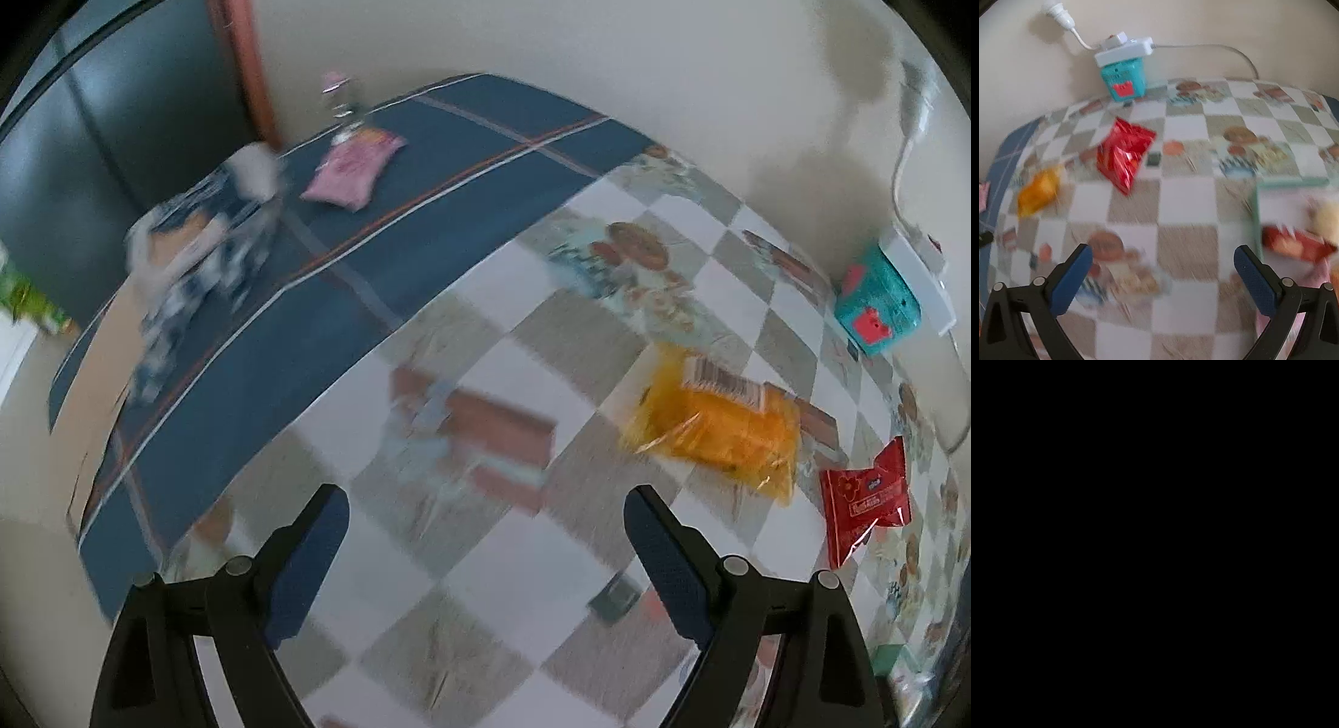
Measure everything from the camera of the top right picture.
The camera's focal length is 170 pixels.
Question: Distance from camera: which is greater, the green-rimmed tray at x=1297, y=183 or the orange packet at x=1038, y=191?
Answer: The orange packet

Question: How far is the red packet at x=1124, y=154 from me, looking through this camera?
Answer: Approx. 20 cm

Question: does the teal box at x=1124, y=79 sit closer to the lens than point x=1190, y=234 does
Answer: No

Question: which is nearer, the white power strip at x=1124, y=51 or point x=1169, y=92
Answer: The white power strip at x=1124, y=51

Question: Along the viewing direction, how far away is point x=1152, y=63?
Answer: Approx. 32 cm

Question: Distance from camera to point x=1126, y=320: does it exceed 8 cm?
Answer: Yes

